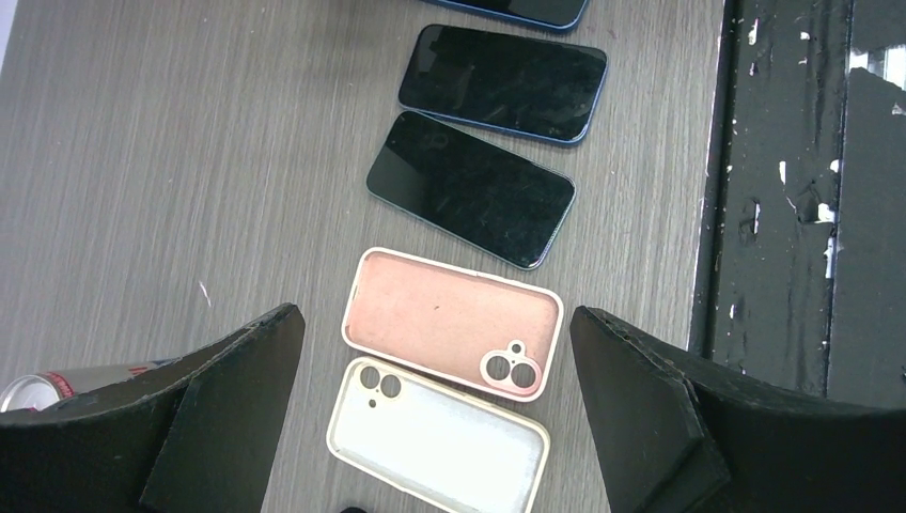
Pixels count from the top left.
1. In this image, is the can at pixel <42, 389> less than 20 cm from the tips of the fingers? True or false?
False
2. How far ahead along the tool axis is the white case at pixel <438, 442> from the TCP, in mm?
The white case at pixel <438, 442>: 25 mm.
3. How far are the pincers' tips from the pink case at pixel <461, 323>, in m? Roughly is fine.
0.18 m, roughly.
